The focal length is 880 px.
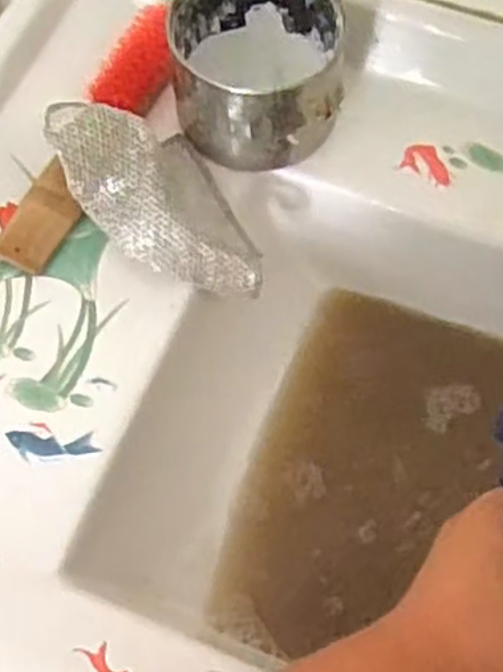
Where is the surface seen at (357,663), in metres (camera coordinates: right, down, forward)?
(0.035, 0.108, 0.284)

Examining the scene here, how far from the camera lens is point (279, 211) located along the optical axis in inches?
22.75

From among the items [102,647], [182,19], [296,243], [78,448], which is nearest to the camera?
[102,647]

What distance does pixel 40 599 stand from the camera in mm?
429

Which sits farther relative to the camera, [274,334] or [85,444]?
[274,334]

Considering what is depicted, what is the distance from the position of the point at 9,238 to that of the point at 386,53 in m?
0.262

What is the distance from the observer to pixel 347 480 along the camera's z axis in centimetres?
55.8

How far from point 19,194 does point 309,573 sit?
292mm

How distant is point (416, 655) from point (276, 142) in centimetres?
32.9

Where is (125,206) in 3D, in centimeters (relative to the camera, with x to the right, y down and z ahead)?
(-7.1, -7.3, 49.8)

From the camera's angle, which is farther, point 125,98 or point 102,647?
point 125,98

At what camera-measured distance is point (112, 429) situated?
0.476 meters

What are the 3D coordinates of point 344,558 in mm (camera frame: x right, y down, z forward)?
(57, 138, 536)

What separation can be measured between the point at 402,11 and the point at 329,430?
0.876 ft

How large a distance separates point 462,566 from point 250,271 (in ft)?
0.802

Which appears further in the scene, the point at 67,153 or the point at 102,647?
the point at 67,153

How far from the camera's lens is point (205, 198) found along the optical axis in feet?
1.744

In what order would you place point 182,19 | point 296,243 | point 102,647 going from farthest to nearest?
point 296,243, point 182,19, point 102,647

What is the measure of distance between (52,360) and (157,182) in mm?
116

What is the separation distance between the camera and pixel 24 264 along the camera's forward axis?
51.0 cm

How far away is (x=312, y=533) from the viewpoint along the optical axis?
544 millimetres

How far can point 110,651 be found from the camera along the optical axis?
0.411 meters

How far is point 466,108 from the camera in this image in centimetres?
56.9
